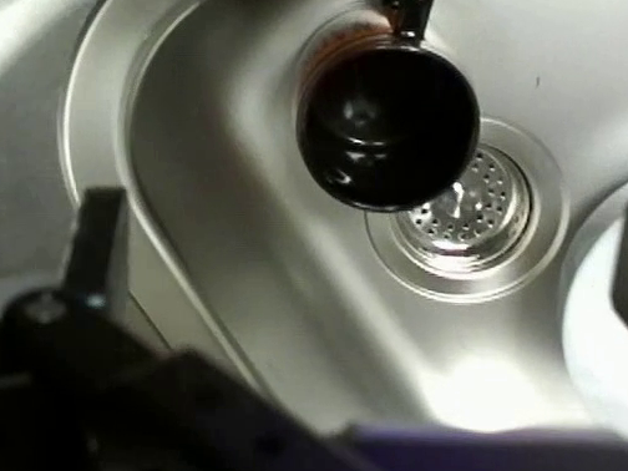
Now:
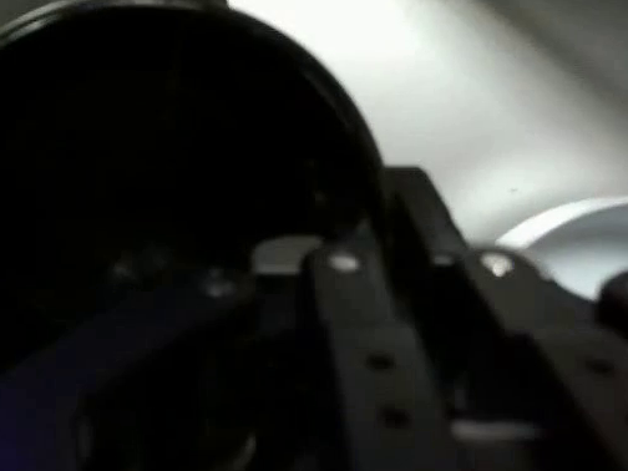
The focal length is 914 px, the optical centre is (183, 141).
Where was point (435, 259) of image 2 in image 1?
on the gripper
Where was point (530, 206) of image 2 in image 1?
out of view
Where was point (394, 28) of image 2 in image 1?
out of view
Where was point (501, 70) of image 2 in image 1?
out of view
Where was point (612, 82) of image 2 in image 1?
out of view
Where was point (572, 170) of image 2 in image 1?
out of view
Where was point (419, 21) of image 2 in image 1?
out of view
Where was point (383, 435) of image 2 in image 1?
on the gripper
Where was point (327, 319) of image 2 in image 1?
on the gripper
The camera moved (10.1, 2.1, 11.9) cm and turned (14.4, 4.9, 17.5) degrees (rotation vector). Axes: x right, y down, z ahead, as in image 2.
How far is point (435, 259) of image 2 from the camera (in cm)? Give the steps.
Match in image 1: it moves with the camera, so can't triangulate
Depth by eye ≈ 13.7 cm
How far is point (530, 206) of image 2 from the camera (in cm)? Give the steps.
Match in image 1: out of view, so can't triangulate
Depth by eye ≈ 42.0 cm
